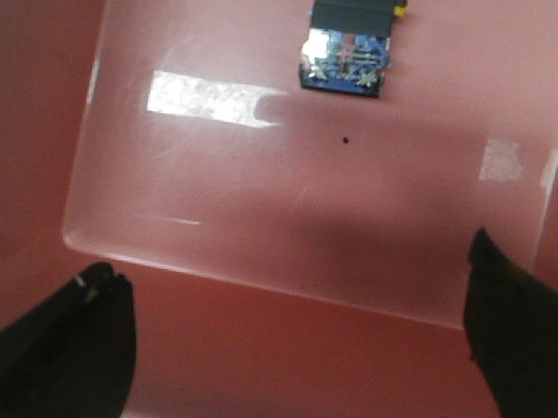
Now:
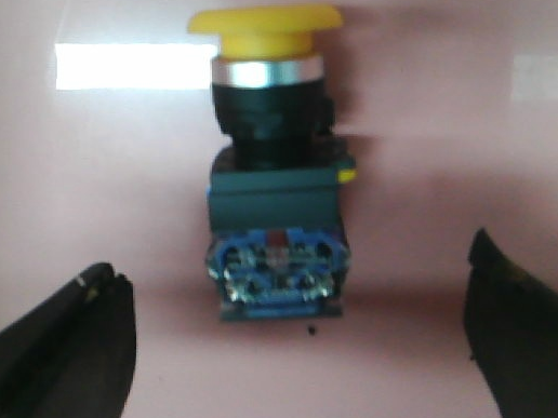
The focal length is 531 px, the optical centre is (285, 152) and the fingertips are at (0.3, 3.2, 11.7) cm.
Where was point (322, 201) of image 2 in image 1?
[382, 21]
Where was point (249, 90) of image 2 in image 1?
out of view
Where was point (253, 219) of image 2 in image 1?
[337, 24]
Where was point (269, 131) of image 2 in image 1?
out of view
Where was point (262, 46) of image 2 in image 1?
out of view
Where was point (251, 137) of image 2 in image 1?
out of view
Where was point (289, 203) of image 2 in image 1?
[361, 17]
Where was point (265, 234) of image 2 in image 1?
[342, 35]
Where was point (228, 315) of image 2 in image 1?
[307, 84]
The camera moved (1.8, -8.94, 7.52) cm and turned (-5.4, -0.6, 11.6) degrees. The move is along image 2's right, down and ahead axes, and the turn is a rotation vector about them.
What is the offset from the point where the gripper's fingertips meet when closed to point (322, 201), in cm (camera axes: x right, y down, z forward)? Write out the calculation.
Same point in image 1: (382, 21)
Lens distortion: small
Without the rotation = (382, 21) rotated by (5.4, 0.6, -11.6) degrees = (356, -52)
Disparity in y = -52 − 201 = -253 px
Pixels from centre = -52 − 152 = -204 px
Depth = (focal length × move down − pixels from centre × move ahead) ÷ disparity = (531 × (-8.94) − (-204) × 7.52) ÷ (-253) = (-4747.14 − (-1534.08)) ÷ (-253) = -3213.06 ÷ (-253) = 12.7 cm
Right of the camera = (x − centre x) × depth ÷ focal length = (322 − 285) × 12.7 ÷ 531 = 0.9 cm
Down from the camera = (y − centre y) × depth ÷ focal length = (201 − 152) × 12.7 ÷ 531 = 1.2 cm
Offset = (right, down, depth) − fingertips = (0.9, 1.2, 12.7) − (0.3, 3.2, 11.7) = (0.6, -2.0, 1.0) cm
If I closed now, would that point be between the fingertips? no
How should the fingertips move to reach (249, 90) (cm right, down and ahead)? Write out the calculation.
Same point in image 1: out of view, so can't triangulate
Depth ≈ 12.1 cm
Right of the camera = (x − centre x) × depth ÷ focal length = (249 − 285) × 12.1 ÷ 531 = -0.8 cm
Down from the camera = (y − centre y) × depth ÷ focal length = (90 − 152) × 12.1 ÷ 531 = -1.4 cm
Offset = (right, down, depth) − fingertips = (-0.8, -1.4, 12.1) − (0.3, 3.2, 11.7) = (-1.1, -4.6, 0.4) cm
If I closed now, would that point be between the fingertips? no
